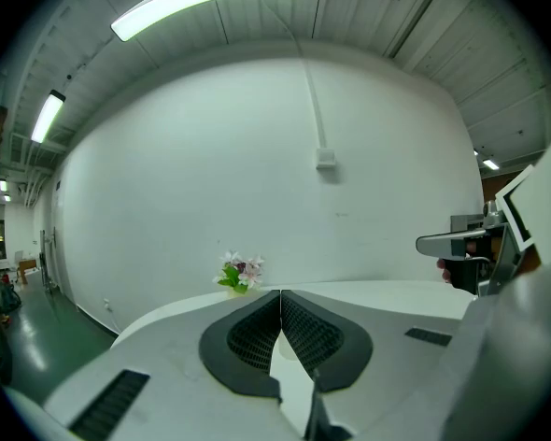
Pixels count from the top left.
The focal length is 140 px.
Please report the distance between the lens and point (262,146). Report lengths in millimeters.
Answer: 615 mm
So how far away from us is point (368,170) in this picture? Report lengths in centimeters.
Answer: 60.3 cm
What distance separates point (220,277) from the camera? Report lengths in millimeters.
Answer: 411 mm
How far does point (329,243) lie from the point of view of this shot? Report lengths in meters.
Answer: 0.599 m
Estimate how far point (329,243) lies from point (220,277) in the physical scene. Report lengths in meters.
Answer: 0.459 m
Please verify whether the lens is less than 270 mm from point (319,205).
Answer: no
